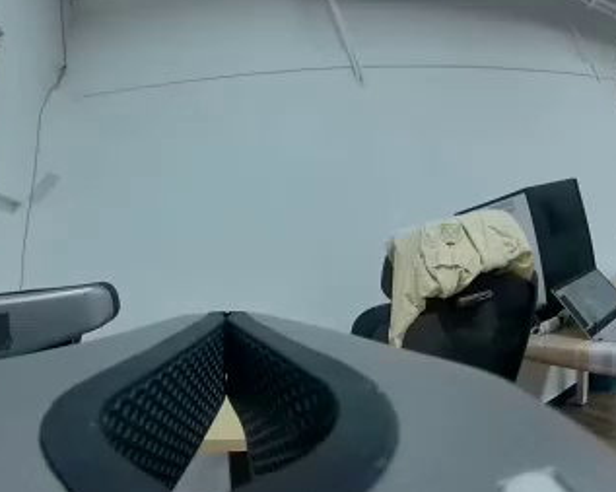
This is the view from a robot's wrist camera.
(1) At what distance from the camera does the surface at (113, 123) appear? Answer in metres.
Solution: Approximately 1.17 m
(2) Would the surface at (374, 24) be more than 2.5 m from the camera in this shot?
Solution: No
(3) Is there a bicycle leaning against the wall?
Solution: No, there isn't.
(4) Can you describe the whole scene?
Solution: Two dark, textured gripper fingers sit at the bottom of the view, in front of a large plain pale wall. On the right, a pale yellow garment hangs over a black chair beside a desk with a screen-like device and a large dark panel. Part of a grey object with a dark edge shows on the left, and a thin cable runs down the wall.
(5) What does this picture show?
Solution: It shows a wrist-camera view of an office-like room, with dark gripper fingers in front and a pale yellow garment draped over a black chair.
(6) When you look at this photo, can you tell me which of the two, the surface at (191, 129) or the garment located at (455, 255), is positioned farther away from the camera that took it?
Solution: The surface at (191, 129)
(7) depth from camera for the surface at (53, 94)
Answer in metres.
Solution: Approximately 1.05 m
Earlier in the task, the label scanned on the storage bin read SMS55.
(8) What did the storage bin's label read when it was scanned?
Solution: SMS55
